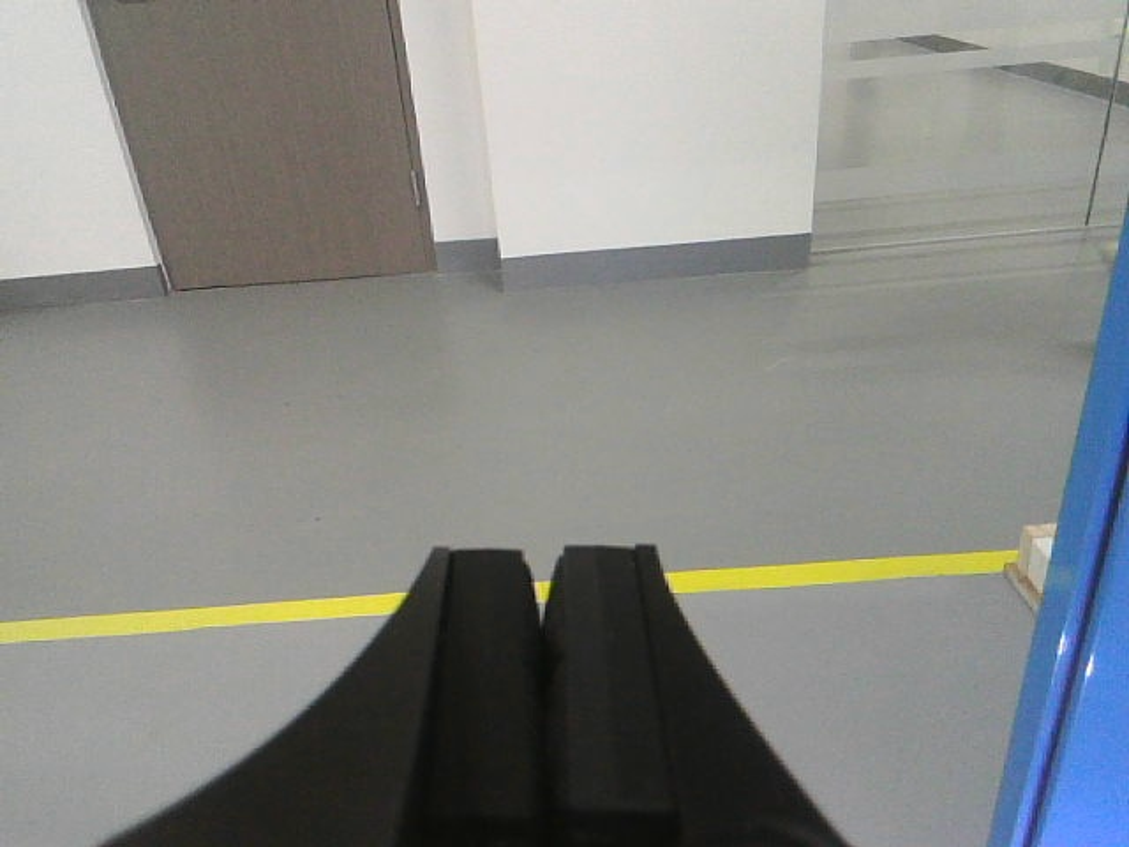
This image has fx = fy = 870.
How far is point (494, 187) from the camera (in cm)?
255.1
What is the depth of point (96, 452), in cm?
196.5
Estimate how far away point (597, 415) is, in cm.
193.0
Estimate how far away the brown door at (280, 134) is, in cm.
266.1
